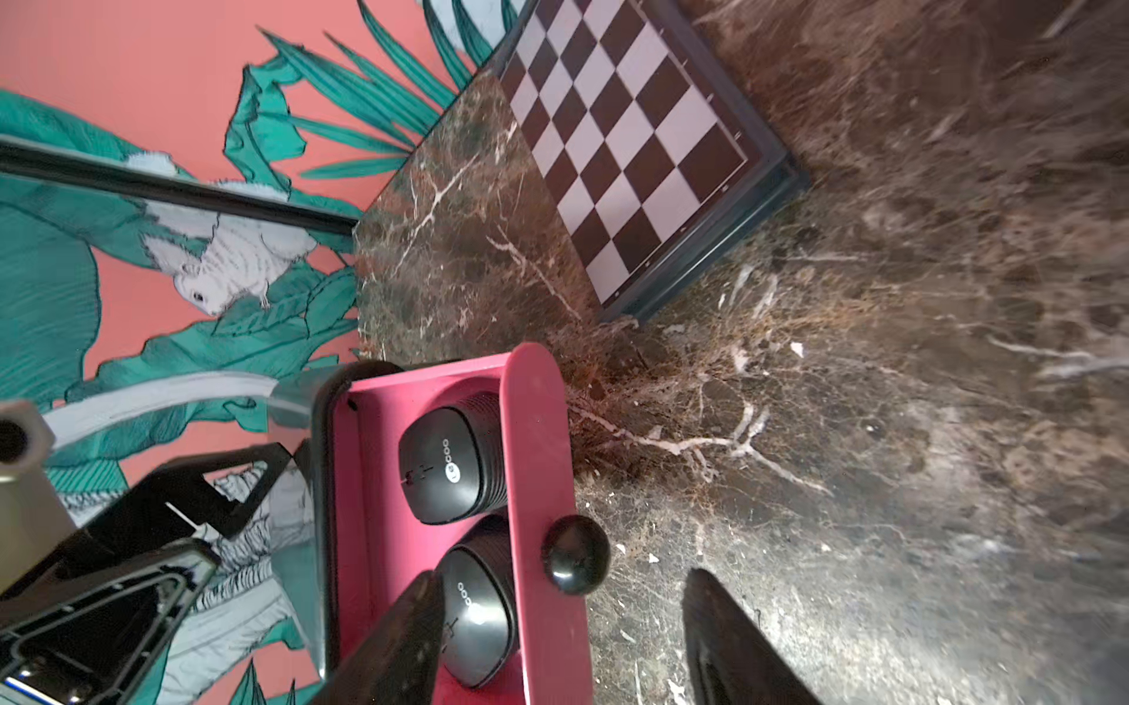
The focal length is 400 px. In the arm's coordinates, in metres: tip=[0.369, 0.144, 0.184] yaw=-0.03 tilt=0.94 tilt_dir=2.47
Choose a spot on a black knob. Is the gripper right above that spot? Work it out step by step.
Black knob: at (574, 549)
Where the gripper would land: (799, 475)
Offset right in the picture ≈ -0.047 m
Offset up in the picture ≈ -0.018 m
Picture right, in the arm's axes = (cos(yaw), sin(yaw)) = (cos(-0.03), sin(-0.03)) = (1.000, -0.030)
Picture up, in the arm's axes = (-sin(yaw), cos(yaw)) = (0.030, 1.000)
Move = offset right * picture right + offset up * picture up = -0.047 * (1.000, -0.030) + (-0.018) * (0.030, 1.000) = (-0.048, -0.017) m
New position = tip + move = (0.369, 0.144) + (-0.048, -0.017) = (0.321, 0.127) m
Distance to move = sqrt((-0.048)^2 + (-0.017)^2) = 0.051 m
Lined up (within 0.02 m)? 0.051 >= 0.02, so no
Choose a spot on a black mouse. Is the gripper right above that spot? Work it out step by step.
Black mouse: at (476, 566)
Where the gripper would land: (799, 475)
Offset right in the picture ≈ -0.098 m
Offset up in the picture ≈ -0.037 m
Picture right, in the arm's axes = (cos(yaw), sin(yaw)) = (cos(-0.03), sin(-0.03)) = (1.000, -0.030)
Picture up, in the arm's axes = (-sin(yaw), cos(yaw)) = (0.030, 1.000)
Move = offset right * picture right + offset up * picture up = -0.098 * (1.000, -0.030) + (-0.037) * (0.030, 1.000) = (-0.099, -0.034) m
New position = tip + move = (0.369, 0.144) + (-0.099, -0.034) = (0.270, 0.110) m
Distance to move = sqrt((-0.099)^2 + (-0.034)^2) = 0.105 m
Lined up (within 0.02 m)? 0.105 >= 0.02, so no
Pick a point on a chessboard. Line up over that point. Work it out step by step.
Chessboard: at (641, 148)
Where the gripper would land: (799, 475)
Offset right in the picture ≈ -0.069 m
Offset up in the picture ≈ 0.177 m
Picture right, in the arm's axes = (cos(yaw), sin(yaw)) = (cos(-0.03), sin(-0.03)) = (1.000, -0.030)
Picture up, in the arm's axes = (-sin(yaw), cos(yaw)) = (0.030, 1.000)
Move = offset right * picture right + offset up * picture up = -0.069 * (1.000, -0.030) + 0.177 * (0.030, 1.000) = (-0.064, 0.179) m
New position = tip + move = (0.369, 0.144) + (-0.064, 0.179) = (0.305, 0.323) m
Distance to move = sqrt((-0.064)^2 + 0.179^2) = 0.190 m
Lined up already (within 0.02 m)? 0.190 >= 0.02, so no
